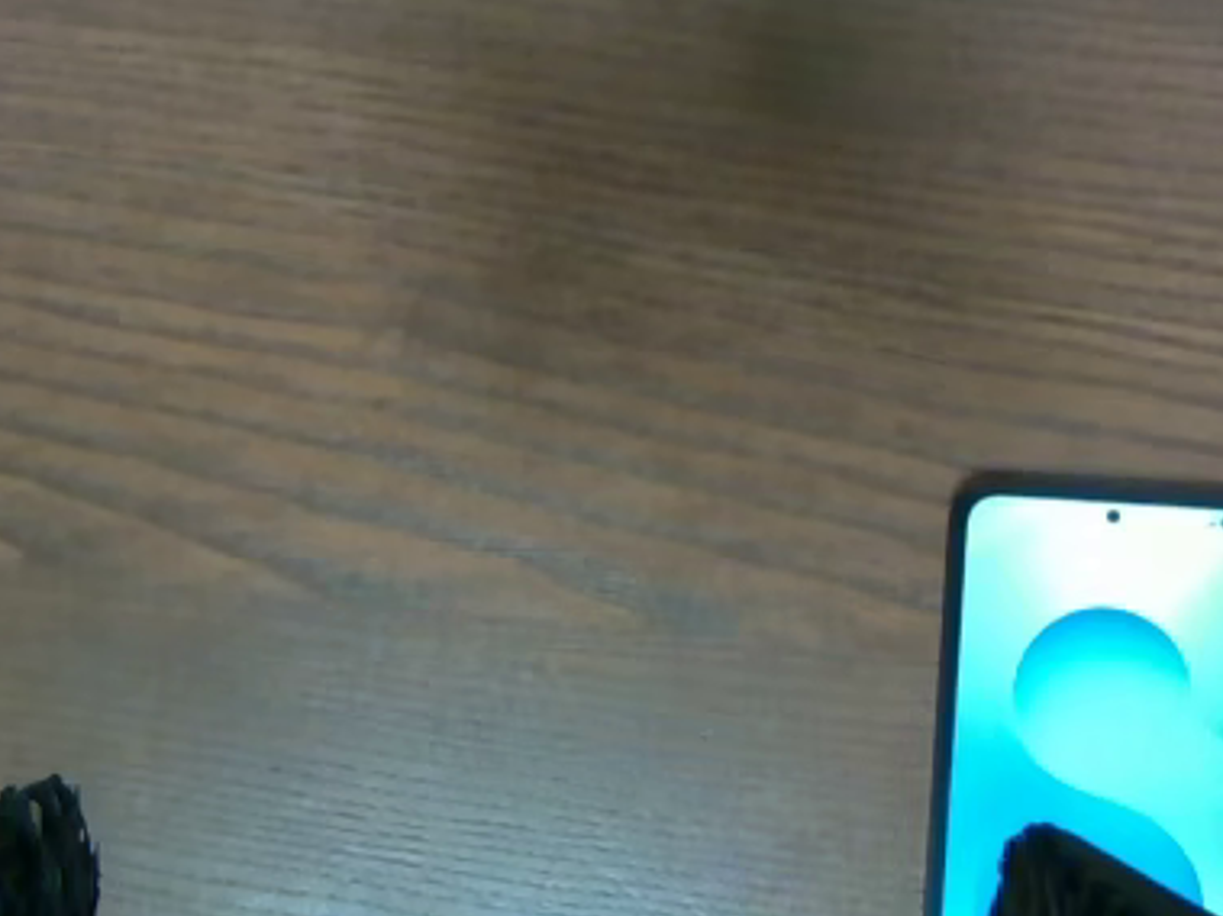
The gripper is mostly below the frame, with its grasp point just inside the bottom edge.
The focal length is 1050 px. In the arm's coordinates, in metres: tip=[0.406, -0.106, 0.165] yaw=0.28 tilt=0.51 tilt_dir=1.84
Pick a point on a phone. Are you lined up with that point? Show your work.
Phone: pixel (1101, 611)
Where the gripper would land: (532, 687)
Error right in the image ≈ 0.140 m
Error up in the image ≈ 0.020 m
Image right, in the arm's axes = (cos(yaw), sin(yaw)) = (cos(0.28), sin(0.28)) = (0.961, 0.276)
Image up, in the arm's axes = (-sin(yaw), cos(yaw)) = (-0.276, 0.961)
Move = error right × image right + error up × image up = 0.140 × (0.961, 0.276) + 0.020 × (-0.276, 0.961) = (0.129, 0.058) m
Target = tip + move = (0.406, -0.106) + (0.129, 0.058) = (0.535, -0.048) m
Distance to move = √(0.129² + 0.058²) = 0.141 m
Lined up (within 0.02 m)? 0.141 ≥ 0.02, so no
